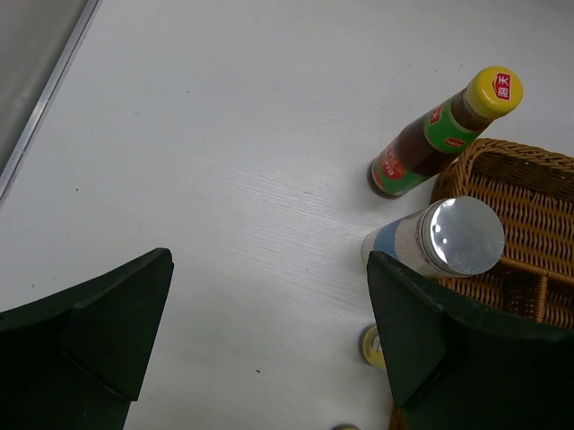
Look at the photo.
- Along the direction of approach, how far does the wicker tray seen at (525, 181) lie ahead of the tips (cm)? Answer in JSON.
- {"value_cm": 20.9}
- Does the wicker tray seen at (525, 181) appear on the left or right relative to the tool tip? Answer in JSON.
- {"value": "right"}
